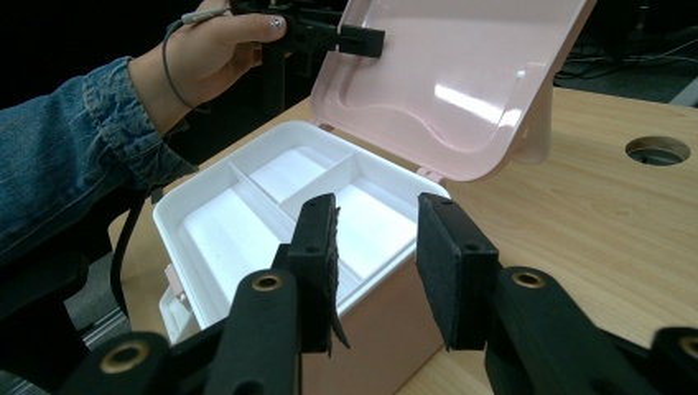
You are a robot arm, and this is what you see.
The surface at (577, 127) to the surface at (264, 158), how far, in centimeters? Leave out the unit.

36.1

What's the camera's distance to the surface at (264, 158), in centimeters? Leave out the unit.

34.7

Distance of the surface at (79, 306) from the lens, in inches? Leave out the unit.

54.1

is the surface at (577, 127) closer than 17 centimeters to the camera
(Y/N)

N

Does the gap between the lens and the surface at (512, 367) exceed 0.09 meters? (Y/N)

N

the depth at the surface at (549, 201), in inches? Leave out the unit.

13.9

